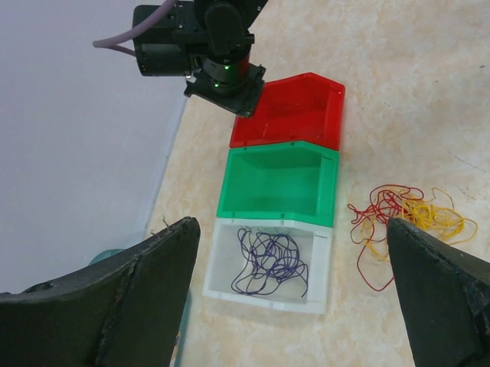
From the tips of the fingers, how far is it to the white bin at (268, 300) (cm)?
32.7 cm

